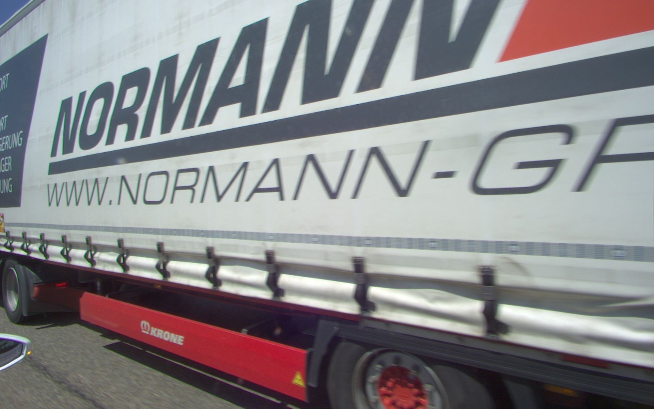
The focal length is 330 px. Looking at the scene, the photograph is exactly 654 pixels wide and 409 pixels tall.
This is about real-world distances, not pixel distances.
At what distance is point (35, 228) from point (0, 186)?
3.79 ft

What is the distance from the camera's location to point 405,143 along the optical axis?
4.80 ft

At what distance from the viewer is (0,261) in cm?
507

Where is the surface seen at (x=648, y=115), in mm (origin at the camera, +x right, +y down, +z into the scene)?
(960, -275, 1000)

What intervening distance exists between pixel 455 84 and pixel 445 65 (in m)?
0.09

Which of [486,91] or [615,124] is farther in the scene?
[486,91]

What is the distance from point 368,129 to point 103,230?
282 cm

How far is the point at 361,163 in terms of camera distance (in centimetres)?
169

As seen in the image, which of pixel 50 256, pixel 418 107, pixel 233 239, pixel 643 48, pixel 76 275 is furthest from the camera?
pixel 76 275

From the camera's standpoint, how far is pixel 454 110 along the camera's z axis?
4.24 feet

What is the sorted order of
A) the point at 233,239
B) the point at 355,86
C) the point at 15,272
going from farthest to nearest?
1. the point at 15,272
2. the point at 233,239
3. the point at 355,86

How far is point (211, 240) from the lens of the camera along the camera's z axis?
2.24 m

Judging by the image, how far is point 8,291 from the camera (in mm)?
4647

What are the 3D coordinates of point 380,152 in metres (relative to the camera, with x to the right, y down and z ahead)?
(0.25, -0.26, 1.56)

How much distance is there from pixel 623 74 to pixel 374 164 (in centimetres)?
94

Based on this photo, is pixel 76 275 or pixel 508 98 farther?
pixel 76 275

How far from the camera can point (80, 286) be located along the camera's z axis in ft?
14.0

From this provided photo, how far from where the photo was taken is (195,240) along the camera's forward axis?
7.62ft

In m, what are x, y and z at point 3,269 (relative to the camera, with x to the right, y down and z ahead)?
(-4.57, 0.80, 4.73)

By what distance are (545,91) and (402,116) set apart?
527 millimetres

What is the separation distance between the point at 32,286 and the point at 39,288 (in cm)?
29

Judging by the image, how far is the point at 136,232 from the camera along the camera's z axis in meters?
2.81
